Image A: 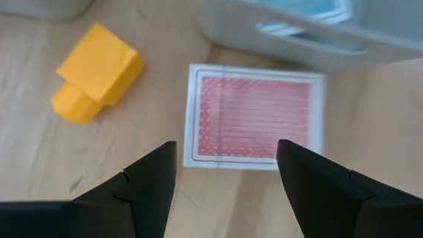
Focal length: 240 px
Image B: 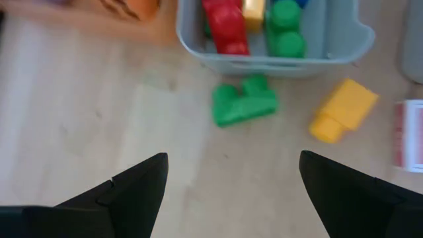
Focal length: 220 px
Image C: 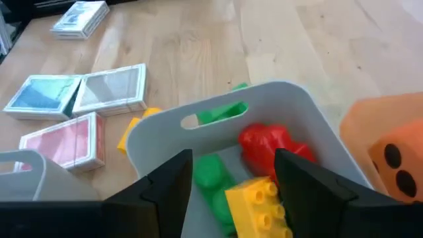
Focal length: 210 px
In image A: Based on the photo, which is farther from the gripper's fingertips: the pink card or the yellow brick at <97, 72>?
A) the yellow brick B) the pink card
A
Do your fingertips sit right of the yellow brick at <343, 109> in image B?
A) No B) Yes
A
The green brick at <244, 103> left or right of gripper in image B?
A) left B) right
B
